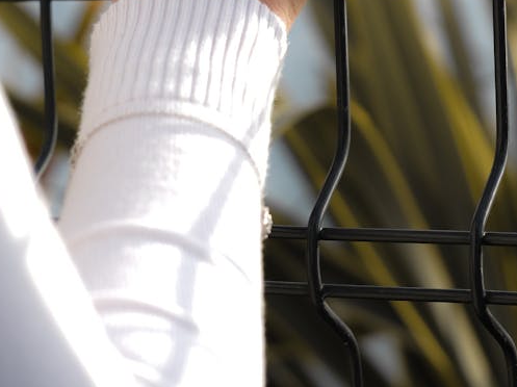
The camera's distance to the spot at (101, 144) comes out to 78.1 centimetres.
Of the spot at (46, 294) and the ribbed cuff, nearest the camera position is the spot at (46, 294).
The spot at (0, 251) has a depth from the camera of 65.9 centimetres.
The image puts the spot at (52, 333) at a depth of 66.7 centimetres.
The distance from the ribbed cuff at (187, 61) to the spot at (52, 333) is 17.1 centimetres.
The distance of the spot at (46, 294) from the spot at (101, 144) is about 12.2 centimetres.
